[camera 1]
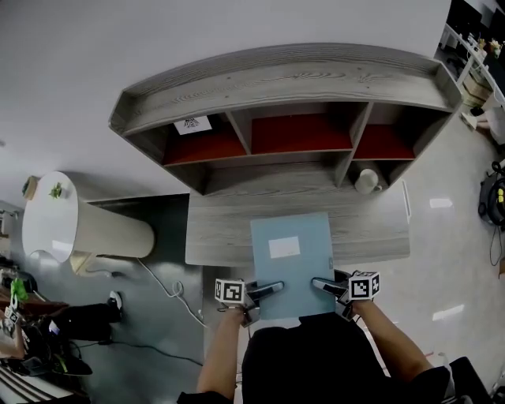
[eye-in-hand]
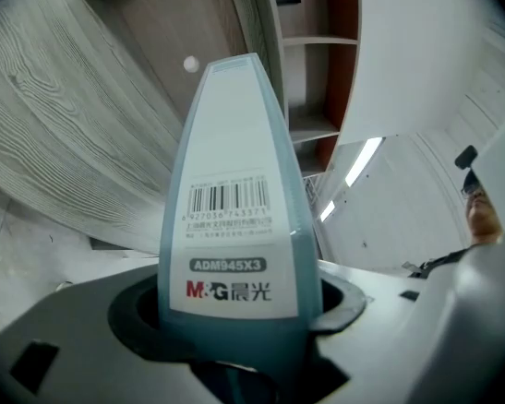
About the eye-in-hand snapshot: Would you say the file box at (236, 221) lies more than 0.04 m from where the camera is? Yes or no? yes
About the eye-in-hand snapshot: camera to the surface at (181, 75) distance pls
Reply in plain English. Around 0.30 m.
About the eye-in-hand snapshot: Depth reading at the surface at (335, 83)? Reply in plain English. The depth is 0.34 m.
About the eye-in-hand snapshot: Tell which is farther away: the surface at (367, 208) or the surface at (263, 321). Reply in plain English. It would be the surface at (367, 208).
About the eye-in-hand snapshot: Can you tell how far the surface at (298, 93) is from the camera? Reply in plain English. Roughly 0.42 m from the viewpoint.
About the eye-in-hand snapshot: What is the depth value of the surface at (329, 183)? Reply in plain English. 3.75 m, roughly.
